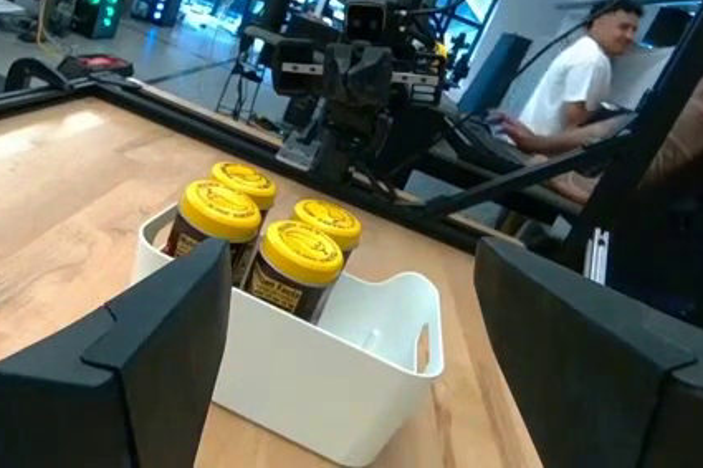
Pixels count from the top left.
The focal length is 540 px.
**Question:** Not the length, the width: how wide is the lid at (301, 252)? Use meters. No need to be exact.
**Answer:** 0.05 meters.

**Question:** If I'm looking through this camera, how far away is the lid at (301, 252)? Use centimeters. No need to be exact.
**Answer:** 30 centimeters.

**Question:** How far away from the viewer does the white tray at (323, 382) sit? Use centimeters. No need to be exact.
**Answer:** 30 centimeters.

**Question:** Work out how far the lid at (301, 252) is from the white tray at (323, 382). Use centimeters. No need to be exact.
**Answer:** 7 centimeters.

